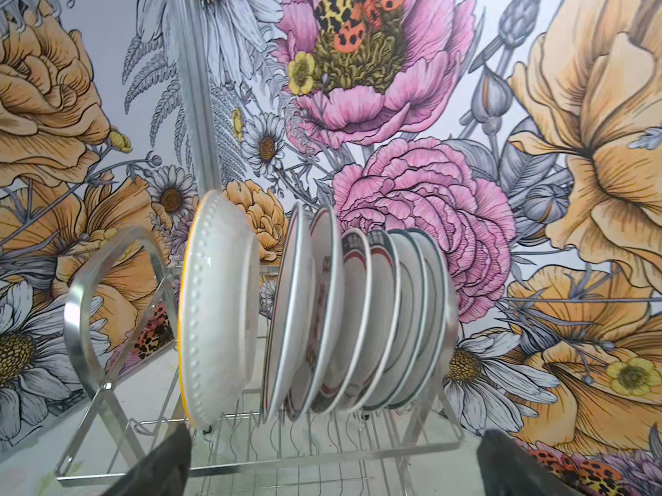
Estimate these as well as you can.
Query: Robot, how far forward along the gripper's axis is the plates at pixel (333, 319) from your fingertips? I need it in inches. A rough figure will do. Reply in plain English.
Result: I'd say 5 in.
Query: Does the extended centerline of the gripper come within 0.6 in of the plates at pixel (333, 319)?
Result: no
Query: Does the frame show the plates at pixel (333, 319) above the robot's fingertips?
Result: Yes.
